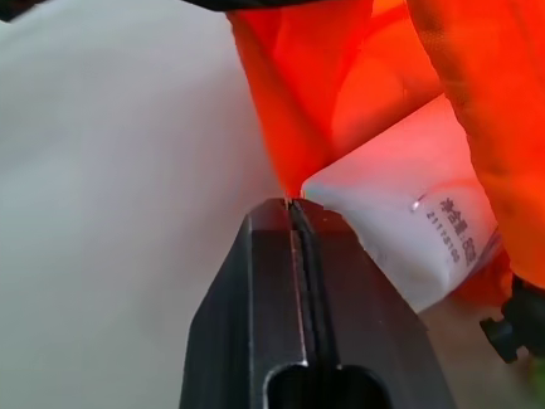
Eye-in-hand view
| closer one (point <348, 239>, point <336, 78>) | point <348, 239> |
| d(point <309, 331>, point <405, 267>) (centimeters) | 4.7 |
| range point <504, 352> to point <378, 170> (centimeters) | 4.5 |
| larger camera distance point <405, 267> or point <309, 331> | point <405, 267> |
